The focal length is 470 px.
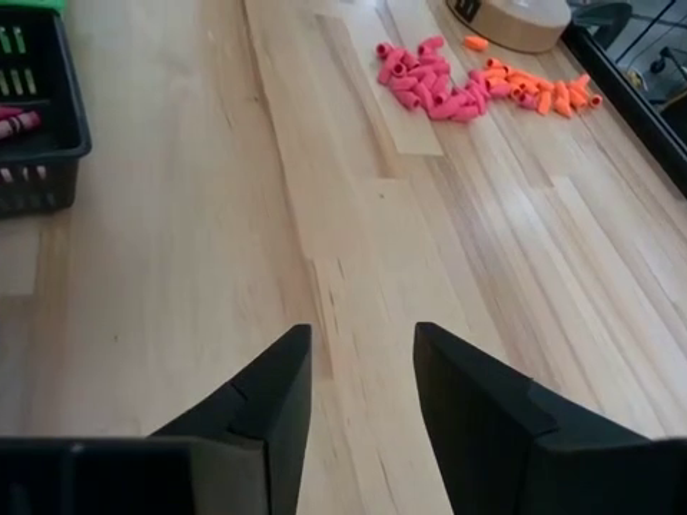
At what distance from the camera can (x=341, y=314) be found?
0.26m

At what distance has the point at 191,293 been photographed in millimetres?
237

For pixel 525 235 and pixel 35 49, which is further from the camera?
pixel 525 235

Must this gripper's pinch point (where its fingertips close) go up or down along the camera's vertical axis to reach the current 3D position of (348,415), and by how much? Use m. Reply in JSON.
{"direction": "down", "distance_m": 0.058}

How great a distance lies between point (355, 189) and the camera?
316 millimetres

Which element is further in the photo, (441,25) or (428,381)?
(441,25)

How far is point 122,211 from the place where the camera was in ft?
0.82

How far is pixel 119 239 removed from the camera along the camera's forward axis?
241 millimetres

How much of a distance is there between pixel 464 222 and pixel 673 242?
0.667ft

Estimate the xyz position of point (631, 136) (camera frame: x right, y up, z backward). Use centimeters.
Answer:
(29.2, 12.3, -48.0)

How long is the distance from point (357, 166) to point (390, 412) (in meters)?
0.17

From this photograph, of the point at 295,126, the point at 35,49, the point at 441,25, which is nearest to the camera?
the point at 35,49

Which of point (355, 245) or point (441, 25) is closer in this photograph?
point (355, 245)

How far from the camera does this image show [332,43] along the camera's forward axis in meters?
0.41

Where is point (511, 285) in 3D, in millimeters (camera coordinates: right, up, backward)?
(111, -19, -311)

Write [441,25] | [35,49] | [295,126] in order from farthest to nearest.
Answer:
[441,25]
[295,126]
[35,49]

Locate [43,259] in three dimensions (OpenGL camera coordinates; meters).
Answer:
(-0.148, -0.001, -0.222)

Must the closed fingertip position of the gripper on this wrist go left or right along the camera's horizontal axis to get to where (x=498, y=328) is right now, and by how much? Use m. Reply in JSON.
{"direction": "right", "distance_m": 0.089}

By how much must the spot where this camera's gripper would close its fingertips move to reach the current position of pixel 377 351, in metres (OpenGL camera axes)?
(0.012, -0.032, -0.142)

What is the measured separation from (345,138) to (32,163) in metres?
0.21

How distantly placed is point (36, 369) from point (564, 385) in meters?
0.28

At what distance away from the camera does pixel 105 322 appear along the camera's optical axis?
8.44 inches

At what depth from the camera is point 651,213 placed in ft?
1.35

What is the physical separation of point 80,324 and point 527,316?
256 millimetres

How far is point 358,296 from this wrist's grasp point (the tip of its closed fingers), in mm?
159

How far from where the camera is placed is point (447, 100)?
1.294ft

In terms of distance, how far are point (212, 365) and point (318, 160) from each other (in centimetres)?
16.2
